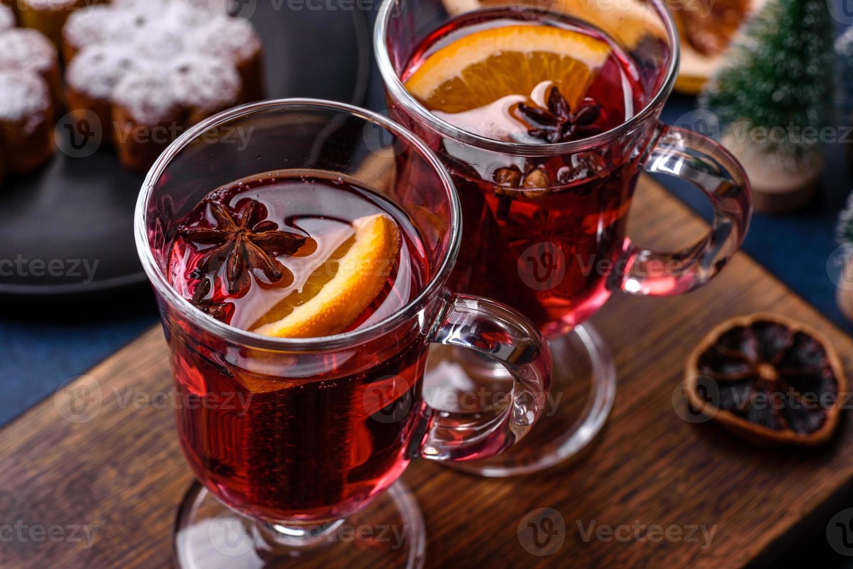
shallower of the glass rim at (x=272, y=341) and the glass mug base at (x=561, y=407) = glass rim
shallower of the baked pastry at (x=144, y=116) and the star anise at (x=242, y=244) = star anise
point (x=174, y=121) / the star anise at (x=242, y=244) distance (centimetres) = 20.5
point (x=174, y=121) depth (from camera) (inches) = 20.9
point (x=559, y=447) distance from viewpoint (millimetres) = 423
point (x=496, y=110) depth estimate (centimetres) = 37.1
